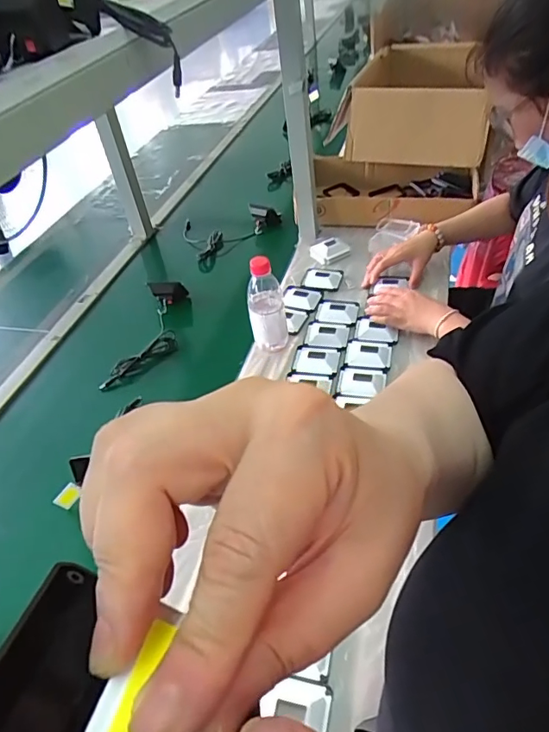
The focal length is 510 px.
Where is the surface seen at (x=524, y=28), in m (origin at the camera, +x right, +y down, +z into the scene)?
(0.313, -0.422, 0.645)

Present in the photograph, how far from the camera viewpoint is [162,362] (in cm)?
100.3

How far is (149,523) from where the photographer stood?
0.391 ft

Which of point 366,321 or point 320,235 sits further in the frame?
point 320,235

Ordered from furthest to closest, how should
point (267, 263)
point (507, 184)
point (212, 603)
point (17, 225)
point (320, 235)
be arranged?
point (507, 184) > point (17, 225) > point (320, 235) > point (267, 263) > point (212, 603)

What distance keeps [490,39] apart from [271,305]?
49.6cm

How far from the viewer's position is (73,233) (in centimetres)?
143.7

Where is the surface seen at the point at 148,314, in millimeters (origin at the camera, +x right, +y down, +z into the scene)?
(-270, -110, 1107)

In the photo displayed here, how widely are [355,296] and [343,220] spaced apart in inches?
11.66

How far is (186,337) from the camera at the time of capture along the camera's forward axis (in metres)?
1.245

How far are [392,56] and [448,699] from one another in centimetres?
182.0

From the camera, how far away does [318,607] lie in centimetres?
13.1

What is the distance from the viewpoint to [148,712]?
0.350 feet

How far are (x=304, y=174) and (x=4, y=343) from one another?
826mm

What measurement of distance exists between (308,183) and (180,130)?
0.843 m

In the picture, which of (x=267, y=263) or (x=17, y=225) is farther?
(x=17, y=225)

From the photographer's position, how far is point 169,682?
109mm

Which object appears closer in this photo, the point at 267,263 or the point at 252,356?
the point at 267,263

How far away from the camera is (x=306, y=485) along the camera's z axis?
0.122 meters

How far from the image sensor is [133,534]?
0.385 ft

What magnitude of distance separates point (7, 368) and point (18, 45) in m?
0.787

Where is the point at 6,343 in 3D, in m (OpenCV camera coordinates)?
(-0.566, -0.046, 1.087)

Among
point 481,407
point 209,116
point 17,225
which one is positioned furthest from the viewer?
point 209,116
